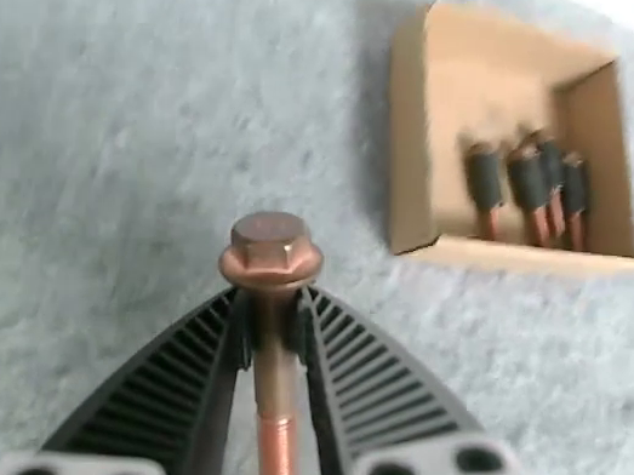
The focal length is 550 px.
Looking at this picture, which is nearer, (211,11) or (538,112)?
(211,11)

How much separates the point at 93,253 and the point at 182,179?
2.45 inches

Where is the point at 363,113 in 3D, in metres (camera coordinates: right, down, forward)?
(0.030, -0.081, 0.356)

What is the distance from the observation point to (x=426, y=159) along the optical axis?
0.322 metres

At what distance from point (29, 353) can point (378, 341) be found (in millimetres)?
220

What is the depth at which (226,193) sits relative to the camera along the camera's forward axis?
31.3 centimetres

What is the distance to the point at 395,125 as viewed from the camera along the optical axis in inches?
14.19

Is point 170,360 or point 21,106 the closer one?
point 170,360

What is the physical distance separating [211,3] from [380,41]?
0.116 m

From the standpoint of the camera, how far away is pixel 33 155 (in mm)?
280

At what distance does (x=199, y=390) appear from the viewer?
3.73 inches

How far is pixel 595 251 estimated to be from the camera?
0.384 metres

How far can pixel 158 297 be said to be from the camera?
0.288 meters

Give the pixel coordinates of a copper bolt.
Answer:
(272, 325)

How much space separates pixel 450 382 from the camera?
1.109 ft

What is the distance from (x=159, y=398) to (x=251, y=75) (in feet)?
0.896

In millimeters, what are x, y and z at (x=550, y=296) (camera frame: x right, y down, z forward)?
(157, 39, 379)

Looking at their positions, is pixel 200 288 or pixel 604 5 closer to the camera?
pixel 200 288
